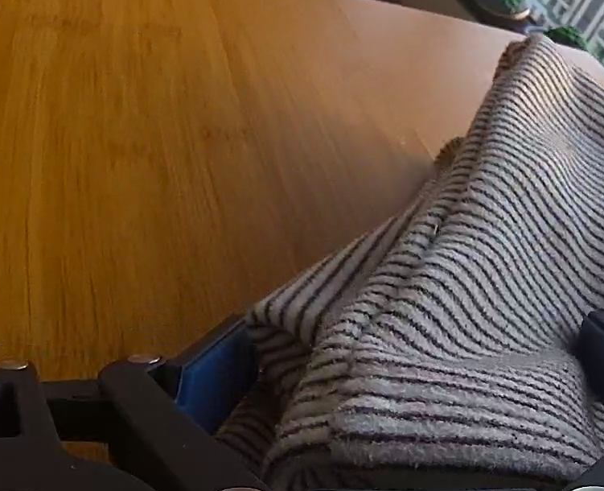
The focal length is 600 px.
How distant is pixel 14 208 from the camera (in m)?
0.179

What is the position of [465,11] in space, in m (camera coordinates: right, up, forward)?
(0.368, 0.541, 1.278)

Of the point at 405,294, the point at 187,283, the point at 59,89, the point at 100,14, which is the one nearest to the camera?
the point at 405,294

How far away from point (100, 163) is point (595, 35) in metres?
1.163

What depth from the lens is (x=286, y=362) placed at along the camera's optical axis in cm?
13.7

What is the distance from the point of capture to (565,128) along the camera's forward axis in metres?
0.162

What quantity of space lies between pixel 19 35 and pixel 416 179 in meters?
0.189

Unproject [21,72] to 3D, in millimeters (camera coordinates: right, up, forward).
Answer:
(-117, 66, 219)

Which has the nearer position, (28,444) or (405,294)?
(28,444)

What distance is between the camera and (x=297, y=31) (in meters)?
0.310

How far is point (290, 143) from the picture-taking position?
246 mm

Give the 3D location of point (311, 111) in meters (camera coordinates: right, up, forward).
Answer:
(0.004, 0.060, 0.266)

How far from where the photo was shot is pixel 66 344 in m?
0.157

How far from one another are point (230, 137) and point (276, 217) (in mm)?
44

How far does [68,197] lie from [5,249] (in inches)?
1.21

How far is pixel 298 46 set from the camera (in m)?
0.300

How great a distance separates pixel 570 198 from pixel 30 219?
6.38 inches

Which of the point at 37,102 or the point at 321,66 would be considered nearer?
the point at 37,102

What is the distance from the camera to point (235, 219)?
0.687 feet

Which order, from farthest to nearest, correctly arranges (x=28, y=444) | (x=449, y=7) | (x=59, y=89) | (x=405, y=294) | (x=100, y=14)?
(x=449, y=7) → (x=100, y=14) → (x=59, y=89) → (x=405, y=294) → (x=28, y=444)

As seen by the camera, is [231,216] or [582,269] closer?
[582,269]

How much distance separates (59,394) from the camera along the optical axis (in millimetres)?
93
